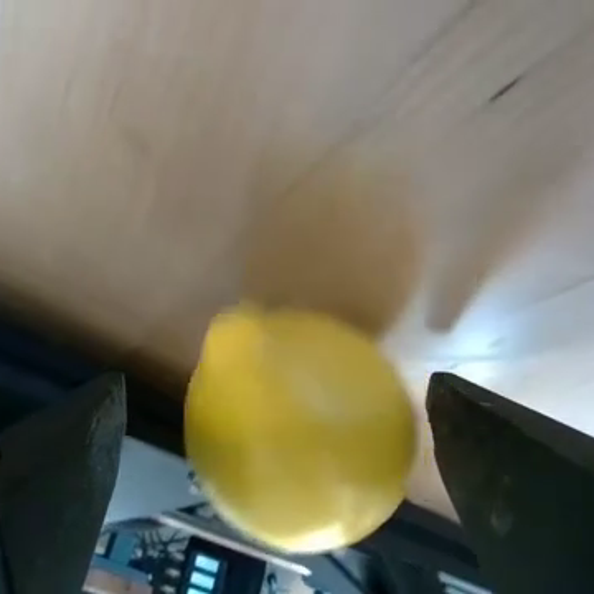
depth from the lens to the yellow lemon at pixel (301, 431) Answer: Estimated at 9.3 centimeters.
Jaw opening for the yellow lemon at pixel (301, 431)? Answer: roughly 4.5 centimeters
